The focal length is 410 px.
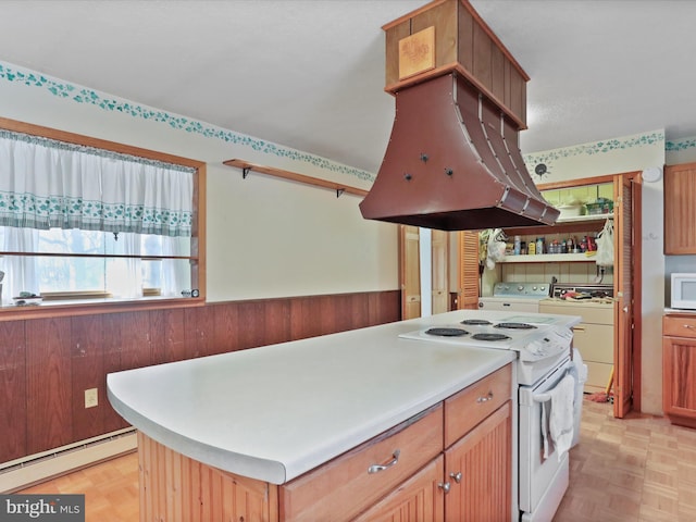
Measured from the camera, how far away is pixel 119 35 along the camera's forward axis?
6.31 ft

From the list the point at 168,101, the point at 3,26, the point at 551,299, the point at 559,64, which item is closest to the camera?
the point at 3,26

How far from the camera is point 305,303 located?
3682 mm

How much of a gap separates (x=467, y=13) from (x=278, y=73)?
1055 mm

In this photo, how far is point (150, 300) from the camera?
2.67m

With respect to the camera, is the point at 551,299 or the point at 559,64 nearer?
the point at 559,64

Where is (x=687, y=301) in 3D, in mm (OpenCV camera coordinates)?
(2510, 301, 3035)

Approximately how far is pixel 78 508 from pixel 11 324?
1.00 m

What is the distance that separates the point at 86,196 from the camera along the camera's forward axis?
2.47 meters

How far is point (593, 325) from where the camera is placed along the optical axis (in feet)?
12.2

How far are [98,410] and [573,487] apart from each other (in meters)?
2.78

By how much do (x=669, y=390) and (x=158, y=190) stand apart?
12.9 feet

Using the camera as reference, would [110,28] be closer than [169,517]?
No

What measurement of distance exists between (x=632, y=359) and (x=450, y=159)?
110 inches

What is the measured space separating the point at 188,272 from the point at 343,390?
7.44 feet

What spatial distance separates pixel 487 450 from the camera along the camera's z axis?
1.47 metres

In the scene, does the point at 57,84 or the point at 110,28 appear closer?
the point at 110,28

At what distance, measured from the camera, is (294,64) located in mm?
2195

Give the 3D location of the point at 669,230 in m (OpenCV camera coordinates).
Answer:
(2.51, -0.24, 3.21)

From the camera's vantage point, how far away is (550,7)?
5.63ft

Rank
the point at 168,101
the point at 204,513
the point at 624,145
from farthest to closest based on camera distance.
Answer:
the point at 624,145 → the point at 168,101 → the point at 204,513

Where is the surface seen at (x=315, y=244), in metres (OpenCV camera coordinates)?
(-0.30, -0.16, 3.86)

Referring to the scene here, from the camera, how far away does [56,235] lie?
246 centimetres
